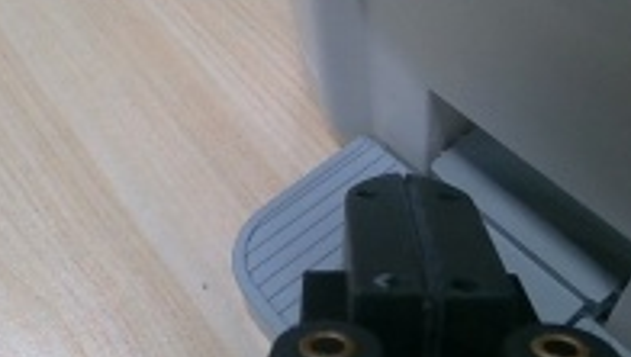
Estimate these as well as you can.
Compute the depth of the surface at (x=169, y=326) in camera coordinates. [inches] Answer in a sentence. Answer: Along the camera's viewing axis, the surface at (x=169, y=326) is 4.9 inches out.
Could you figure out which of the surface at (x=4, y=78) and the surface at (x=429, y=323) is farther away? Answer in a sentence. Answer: In this photo, of the surface at (x=4, y=78) and the surface at (x=429, y=323), the more distant one is the surface at (x=4, y=78).
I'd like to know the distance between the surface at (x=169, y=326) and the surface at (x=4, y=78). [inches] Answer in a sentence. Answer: The estimated distance from the surface at (x=4, y=78) to the surface at (x=169, y=326) is 3.2 inches.
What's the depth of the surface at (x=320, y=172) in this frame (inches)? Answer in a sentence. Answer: The surface at (x=320, y=172) is at a depth of 4.7 inches.
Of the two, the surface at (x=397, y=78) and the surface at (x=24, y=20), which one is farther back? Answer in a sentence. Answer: Of the surface at (x=397, y=78) and the surface at (x=24, y=20), the one farther from the camera is the surface at (x=24, y=20).
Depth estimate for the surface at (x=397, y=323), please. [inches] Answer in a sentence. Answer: Relative to the camera, the surface at (x=397, y=323) sits at a depth of 2.9 inches.
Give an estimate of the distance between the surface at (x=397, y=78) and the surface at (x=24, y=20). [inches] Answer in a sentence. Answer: The surface at (x=24, y=20) lies at a distance from the surface at (x=397, y=78) of about 4.3 inches.
